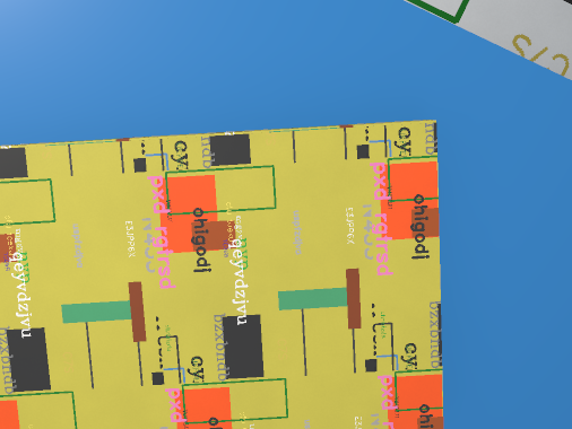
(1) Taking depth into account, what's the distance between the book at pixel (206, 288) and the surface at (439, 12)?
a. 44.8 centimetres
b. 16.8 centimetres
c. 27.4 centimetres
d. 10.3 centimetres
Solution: b
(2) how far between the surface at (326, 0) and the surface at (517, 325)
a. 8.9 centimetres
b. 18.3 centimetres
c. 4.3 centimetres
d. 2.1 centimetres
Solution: b
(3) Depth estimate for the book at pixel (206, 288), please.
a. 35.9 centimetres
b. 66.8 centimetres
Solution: a
